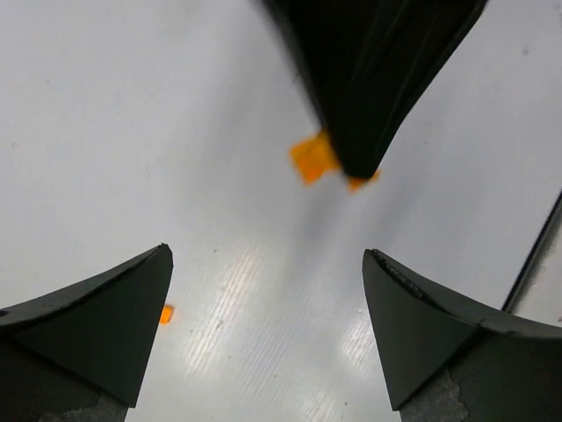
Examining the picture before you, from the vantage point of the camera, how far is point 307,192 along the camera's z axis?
13.99 inches

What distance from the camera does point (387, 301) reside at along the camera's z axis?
0.12 m

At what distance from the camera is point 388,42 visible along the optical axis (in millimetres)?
114

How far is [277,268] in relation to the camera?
0.35m

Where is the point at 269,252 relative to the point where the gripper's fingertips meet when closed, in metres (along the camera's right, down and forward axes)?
(-0.005, 0.023, 0.206)

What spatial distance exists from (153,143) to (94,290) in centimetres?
31.1

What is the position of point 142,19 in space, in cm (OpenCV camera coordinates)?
(-15.5, -21.8, 38.4)

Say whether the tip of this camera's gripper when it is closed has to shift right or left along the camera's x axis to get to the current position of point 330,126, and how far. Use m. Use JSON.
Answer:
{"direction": "right", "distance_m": 0.025}

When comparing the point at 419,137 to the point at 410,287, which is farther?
the point at 419,137

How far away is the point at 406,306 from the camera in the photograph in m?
0.10

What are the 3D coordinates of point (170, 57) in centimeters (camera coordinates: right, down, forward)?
(-12.1, -17.2, 37.8)

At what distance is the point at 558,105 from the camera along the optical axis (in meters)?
0.34

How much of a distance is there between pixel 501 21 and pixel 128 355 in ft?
1.43

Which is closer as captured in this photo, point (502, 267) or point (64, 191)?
point (502, 267)

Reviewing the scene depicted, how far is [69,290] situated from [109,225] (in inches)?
12.19

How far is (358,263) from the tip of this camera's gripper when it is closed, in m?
0.22

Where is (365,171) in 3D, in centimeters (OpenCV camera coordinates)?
(3.7, -1.8, 14.6)

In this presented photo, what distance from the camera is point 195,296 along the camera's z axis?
0.36 m

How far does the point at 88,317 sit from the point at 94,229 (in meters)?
0.33

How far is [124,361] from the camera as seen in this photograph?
105mm

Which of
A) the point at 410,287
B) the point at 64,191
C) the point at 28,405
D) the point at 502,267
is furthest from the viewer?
the point at 64,191

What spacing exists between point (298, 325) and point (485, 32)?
356 millimetres

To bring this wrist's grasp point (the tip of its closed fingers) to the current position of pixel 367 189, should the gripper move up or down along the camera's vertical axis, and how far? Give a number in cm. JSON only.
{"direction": "up", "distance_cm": 4.2}

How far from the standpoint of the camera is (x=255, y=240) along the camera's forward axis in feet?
1.17

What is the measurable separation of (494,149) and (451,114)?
5.5cm

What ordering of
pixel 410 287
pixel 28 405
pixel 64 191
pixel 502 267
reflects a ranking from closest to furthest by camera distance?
pixel 28 405 → pixel 410 287 → pixel 502 267 → pixel 64 191

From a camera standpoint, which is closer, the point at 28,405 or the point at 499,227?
the point at 28,405
